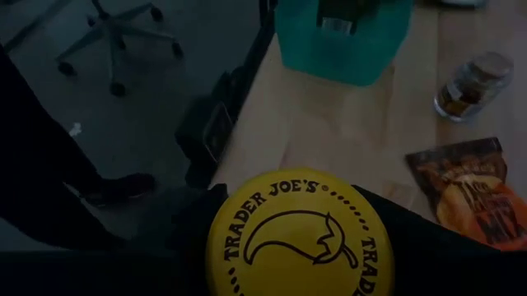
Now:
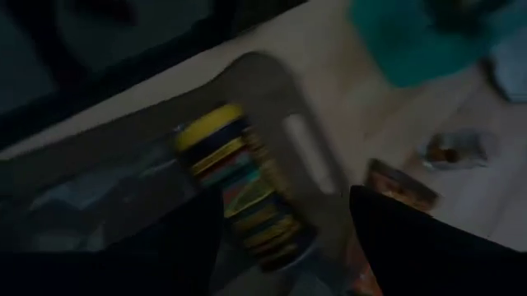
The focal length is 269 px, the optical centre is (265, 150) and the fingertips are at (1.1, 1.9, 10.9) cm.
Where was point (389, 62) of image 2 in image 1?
[342, 74]
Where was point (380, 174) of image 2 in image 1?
[425, 164]
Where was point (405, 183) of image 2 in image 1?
[457, 153]
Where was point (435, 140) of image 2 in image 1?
[445, 95]
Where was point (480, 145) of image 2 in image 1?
[485, 72]
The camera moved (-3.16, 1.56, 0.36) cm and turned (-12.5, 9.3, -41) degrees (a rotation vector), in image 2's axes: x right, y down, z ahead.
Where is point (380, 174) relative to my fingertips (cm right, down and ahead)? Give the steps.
In image 1: (425, 164)
Lens distortion: small
Corrected for the turn = (425, 164) rotated by (12.5, -9.3, 41) degrees = (347, 189)
Shift in x = 347 - 380 = -33 px
Pixels from centre = 347 - 265 = 82 px
Depth = (focal length * move right - pixels from centre * move ahead) / shift = (269 * (-3.16) - 82 * 0.36) / (-33) = (-850.04 - 29.52) / (-33) = -879.56 / (-33) = 26.7 cm
Right of the camera = (x - centre x) * depth / focal length = (380 - 265) * 26.7 / 269 = 11.4 cm
Down from the camera = (y - centre y) * depth / focal length = (174 - 150) * 26.7 / 269 = 2.4 cm
From the fingertips = (right, down, depth) - fingertips = (11.4, 2.4, 26.7) - (1.1, 1.9, 10.9) = (10.3, 0.5, 15.8) cm
Is that point where the fingertips would close? no
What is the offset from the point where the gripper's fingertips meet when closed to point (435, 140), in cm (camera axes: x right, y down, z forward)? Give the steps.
In image 1: (445, 95)
Lens distortion: small
Corrected for the turn = (445, 95) rotated by (12.5, -9.3, 41) degrees = (404, 155)
Shift in x = 404 - 435 = -31 px
Pixels from centre = 404 - 265 = 139 px
Depth = (focal length * move right - pixels from centre * move ahead) / shift = (269 * (-3.16) - 139 * 0.36) / (-31) = (-850.04 - 50.04) / (-31) = -900.08 / (-31) = 29.0 cm
Right of the camera = (x - centre x) * depth / focal length = (435 - 265) * 29.0 / 269 = 18.3 cm
Down from the camera = (y - centre y) * depth / focal length = (140 - 150) * 29.0 / 269 = -1.1 cm
From the fingertips = (right, down, depth) - fingertips = (18.3, -1.1, 29.0) - (1.1, 1.9, 10.9) = (17.2, -3.0, 18.1) cm
Is that point where the fingertips would close? no
